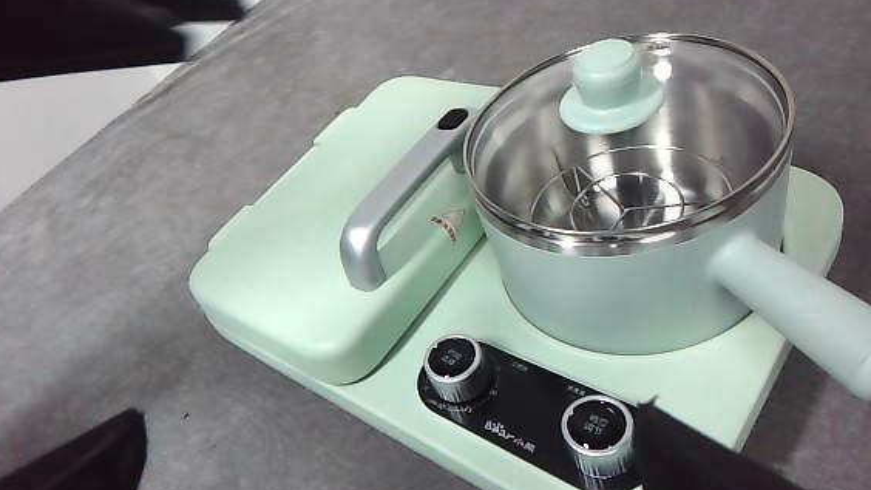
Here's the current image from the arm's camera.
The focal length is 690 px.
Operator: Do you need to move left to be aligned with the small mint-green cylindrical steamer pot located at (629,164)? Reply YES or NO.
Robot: NO
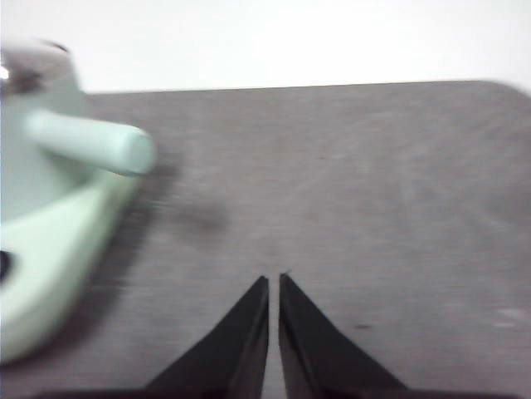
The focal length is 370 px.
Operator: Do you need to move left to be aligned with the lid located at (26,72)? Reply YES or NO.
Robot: YES
